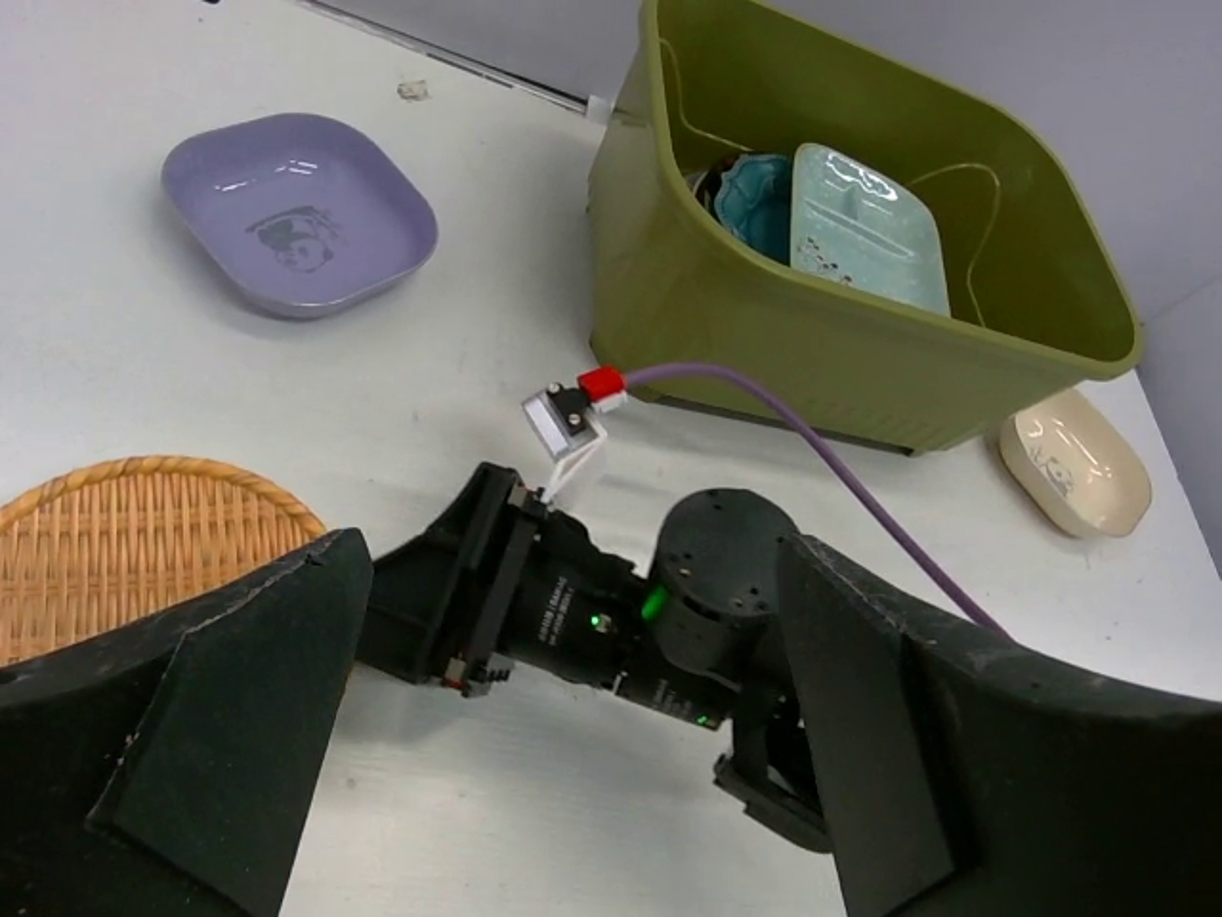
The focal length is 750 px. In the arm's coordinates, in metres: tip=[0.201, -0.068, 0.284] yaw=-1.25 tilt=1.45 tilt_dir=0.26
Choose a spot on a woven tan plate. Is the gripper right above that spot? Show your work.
Woven tan plate: at (111, 543)
Where the gripper would land: (358, 769)
Gap right in the image ≈ -0.132 m
Gap up in the image ≈ 0.088 m
Image right, in the arm's axes = (cos(yaw), sin(yaw)) = (cos(-1.25), sin(-1.25)) = (0.315, -0.949)
Image up, in the arm's axes = (-sin(yaw), cos(yaw)) = (0.949, 0.315)
Move = gap right × image right + gap up × image up = -0.132 × (0.315, -0.949) + 0.088 × (0.949, 0.315) = (0.042, 0.153) m
New position = tip + move = (0.201, -0.068) + (0.042, 0.153) = (0.243, 0.085) m
Distance to move = √(0.042² + 0.153²) = 0.159 m
Lined up (within 0.02 m)? 0.159 ≥ 0.02, so no
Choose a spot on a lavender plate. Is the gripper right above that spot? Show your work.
Lavender plate: at (302, 211)
Where the gripper would land: (358, 769)
Gap right in the image ≈ -0.097 m
Gap up in the image ≈ 0.343 m
Image right, in the arm's axes = (cos(yaw), sin(yaw)) = (cos(-1.25), sin(-1.25)) = (0.315, -0.949)
Image up, in the arm's axes = (-sin(yaw), cos(yaw)) = (0.949, 0.315)
Move = gap right × image right + gap up × image up = -0.097 × (0.315, -0.949) + 0.343 × (0.949, 0.315) = (0.295, 0.200) m
New position = tip + move = (0.201, -0.068) + (0.295, 0.200) = (0.496, 0.132) m
Distance to move = √(0.295² + 0.200²) = 0.356 m
Lined up (within 0.02 m)? 0.356 ≥ 0.02, so no
